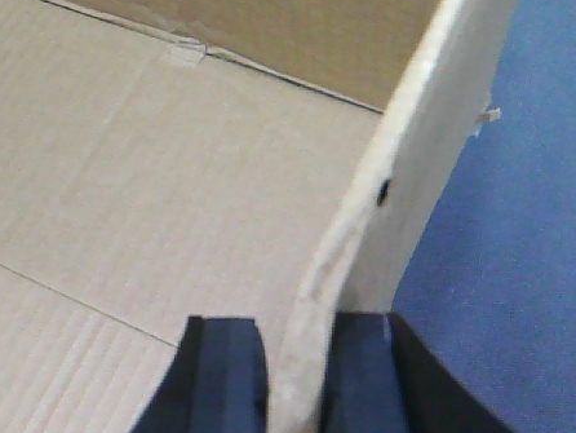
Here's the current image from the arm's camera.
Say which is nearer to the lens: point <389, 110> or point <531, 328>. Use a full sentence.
Of point <389, 110> and point <531, 328>, the one in front from the camera's view is point <389, 110>.
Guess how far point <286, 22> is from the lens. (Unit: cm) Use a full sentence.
The z-distance from the camera to point <286, 22> is 29.9 cm.
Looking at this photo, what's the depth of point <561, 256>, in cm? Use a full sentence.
From the lens, point <561, 256> is about 50.0 cm away.
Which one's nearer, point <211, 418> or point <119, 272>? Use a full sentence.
In the depth comparison of point <211, 418> and point <119, 272>, the closer one is point <211, 418>.
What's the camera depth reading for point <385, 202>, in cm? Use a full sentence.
Point <385, 202> sits 10.4 cm from the camera.
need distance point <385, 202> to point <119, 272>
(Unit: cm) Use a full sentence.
The straight-line distance between point <385, 202> and point <119, 272> is 22.4 cm.
